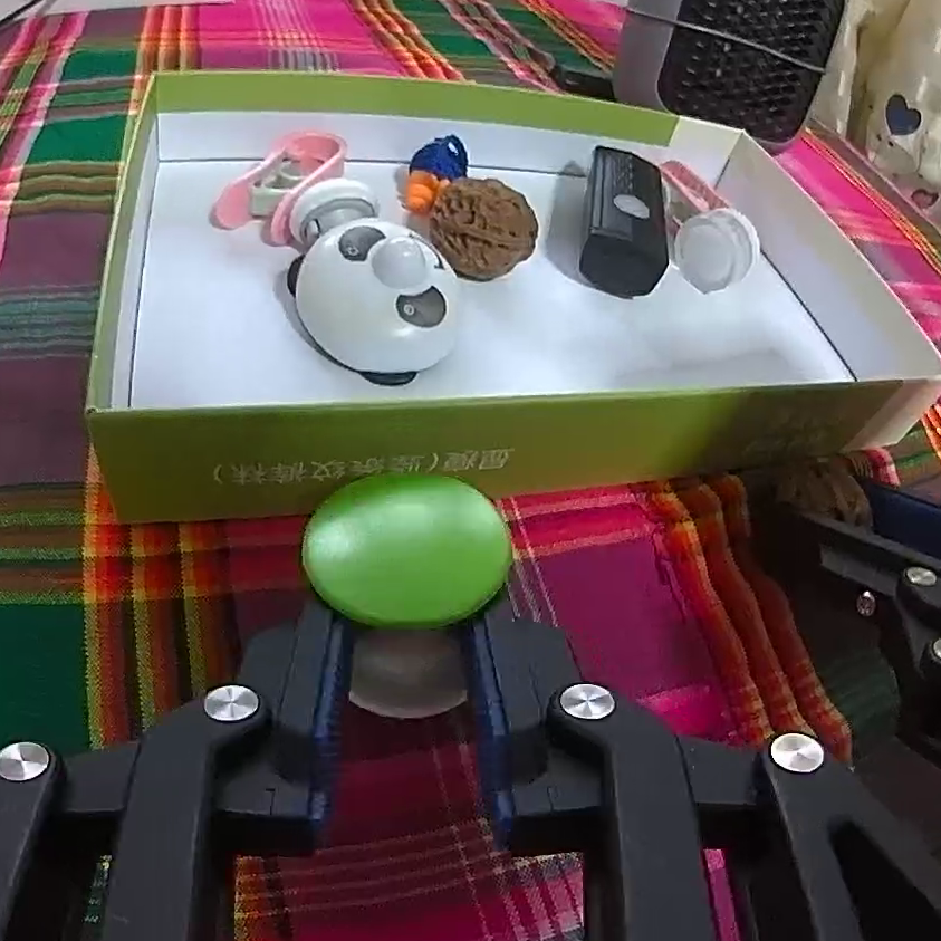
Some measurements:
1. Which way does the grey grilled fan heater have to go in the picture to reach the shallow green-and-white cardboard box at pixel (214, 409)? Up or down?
down
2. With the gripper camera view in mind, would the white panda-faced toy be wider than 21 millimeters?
yep
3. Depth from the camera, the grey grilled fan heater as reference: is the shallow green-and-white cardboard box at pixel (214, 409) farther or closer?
closer
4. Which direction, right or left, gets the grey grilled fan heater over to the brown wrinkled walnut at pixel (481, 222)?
left
